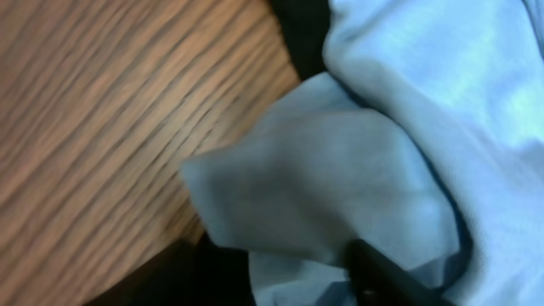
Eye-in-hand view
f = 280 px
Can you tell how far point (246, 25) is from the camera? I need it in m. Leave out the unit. 0.127
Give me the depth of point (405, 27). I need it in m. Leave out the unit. 0.110
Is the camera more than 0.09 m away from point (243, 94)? yep
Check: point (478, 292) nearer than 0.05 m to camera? nope
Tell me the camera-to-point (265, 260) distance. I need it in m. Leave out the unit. 0.111
